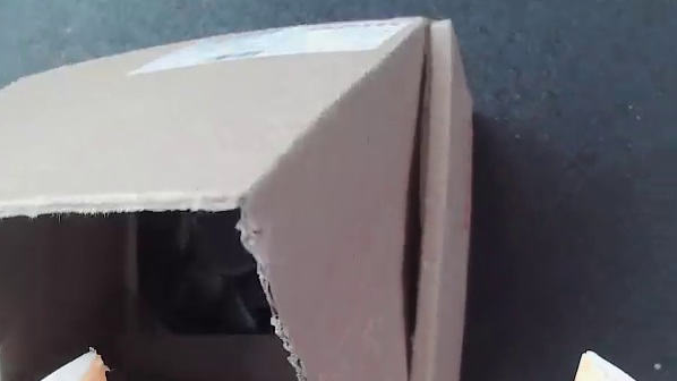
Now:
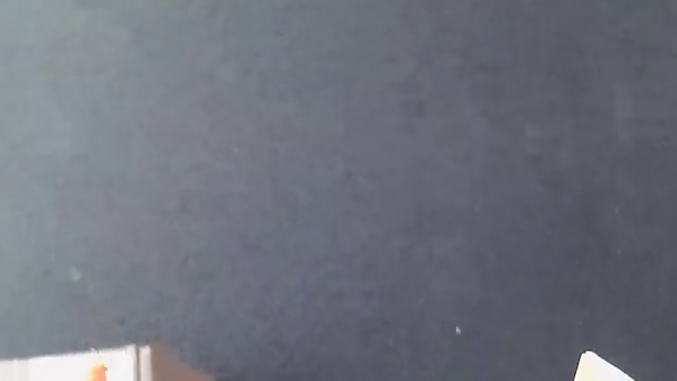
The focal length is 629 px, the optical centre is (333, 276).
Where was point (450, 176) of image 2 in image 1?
out of view
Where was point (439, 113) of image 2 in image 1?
out of view
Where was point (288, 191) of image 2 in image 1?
out of view
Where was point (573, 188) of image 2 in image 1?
out of view
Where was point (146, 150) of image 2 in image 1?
out of view
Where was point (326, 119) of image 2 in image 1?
out of view
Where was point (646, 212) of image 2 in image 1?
out of view
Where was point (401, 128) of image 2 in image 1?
out of view
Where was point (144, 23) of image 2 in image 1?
out of view
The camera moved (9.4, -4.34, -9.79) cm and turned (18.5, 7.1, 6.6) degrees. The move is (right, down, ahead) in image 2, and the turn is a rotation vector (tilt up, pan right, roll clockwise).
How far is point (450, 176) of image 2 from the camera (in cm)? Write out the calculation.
Same point in image 1: out of view, so can't triangulate
Depth ≈ 37.7 cm
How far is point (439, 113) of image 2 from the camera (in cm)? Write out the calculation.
Same point in image 1: out of view, so can't triangulate
Depth ≈ 39.2 cm
